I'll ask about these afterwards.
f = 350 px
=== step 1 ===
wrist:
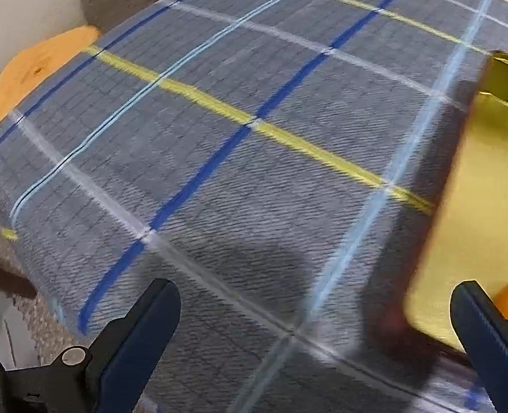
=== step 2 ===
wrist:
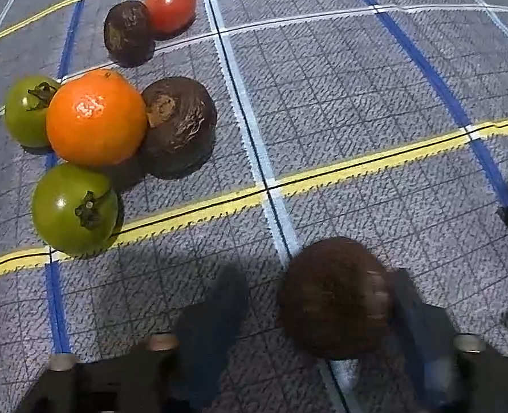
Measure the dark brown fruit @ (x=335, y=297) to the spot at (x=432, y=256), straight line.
about 5.4 cm
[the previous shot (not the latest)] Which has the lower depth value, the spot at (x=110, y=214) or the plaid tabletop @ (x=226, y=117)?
the spot at (x=110, y=214)
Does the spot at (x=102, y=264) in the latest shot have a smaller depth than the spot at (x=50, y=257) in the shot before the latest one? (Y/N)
Y
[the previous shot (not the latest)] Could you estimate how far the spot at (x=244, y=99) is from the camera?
about 26.0 cm
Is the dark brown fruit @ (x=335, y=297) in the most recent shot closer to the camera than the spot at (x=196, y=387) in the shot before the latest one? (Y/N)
Y
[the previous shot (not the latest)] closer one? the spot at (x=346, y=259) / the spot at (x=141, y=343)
the spot at (x=141, y=343)
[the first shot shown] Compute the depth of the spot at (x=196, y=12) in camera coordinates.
about 34.3 cm
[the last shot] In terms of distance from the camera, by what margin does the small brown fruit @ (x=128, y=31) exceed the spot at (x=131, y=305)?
about 3.4 cm
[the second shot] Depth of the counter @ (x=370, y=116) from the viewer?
about 15.7 cm
